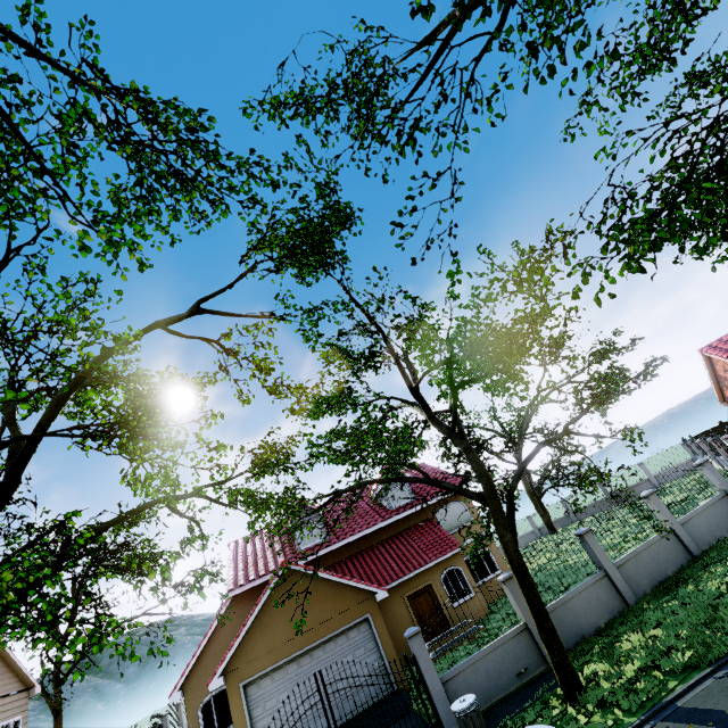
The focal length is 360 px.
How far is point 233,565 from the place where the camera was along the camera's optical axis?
21.3 meters

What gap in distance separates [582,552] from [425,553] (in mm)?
10382

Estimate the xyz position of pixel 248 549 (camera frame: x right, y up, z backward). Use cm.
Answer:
(-724, -1166, -2283)

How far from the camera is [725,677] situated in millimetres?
7312

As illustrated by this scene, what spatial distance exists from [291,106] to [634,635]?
15.9 metres

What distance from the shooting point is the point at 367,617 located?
1472cm

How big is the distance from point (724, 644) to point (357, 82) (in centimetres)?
1498

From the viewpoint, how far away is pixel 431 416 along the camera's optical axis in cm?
1320

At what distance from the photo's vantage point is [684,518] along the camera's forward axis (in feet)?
47.2

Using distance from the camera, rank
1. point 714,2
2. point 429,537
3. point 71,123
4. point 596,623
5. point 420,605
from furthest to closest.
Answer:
1. point 429,537
2. point 420,605
3. point 596,623
4. point 714,2
5. point 71,123

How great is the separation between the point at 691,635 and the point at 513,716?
191 inches

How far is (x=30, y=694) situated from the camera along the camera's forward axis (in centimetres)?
1775

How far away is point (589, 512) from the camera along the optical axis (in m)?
34.3

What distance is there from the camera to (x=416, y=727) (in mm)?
11016

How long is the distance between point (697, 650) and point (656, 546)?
20.5 feet

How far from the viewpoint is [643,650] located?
9.16 m

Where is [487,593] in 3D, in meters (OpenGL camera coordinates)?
(7.14, -13.25, -21.05)

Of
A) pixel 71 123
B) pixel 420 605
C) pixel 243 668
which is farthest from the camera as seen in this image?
pixel 420 605

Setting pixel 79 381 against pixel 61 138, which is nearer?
pixel 61 138

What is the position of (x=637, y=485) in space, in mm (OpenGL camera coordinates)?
(24473, -10837, -32562)

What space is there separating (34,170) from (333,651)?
663 inches

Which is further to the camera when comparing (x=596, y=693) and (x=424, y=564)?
(x=424, y=564)

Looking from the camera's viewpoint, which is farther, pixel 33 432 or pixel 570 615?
pixel 570 615
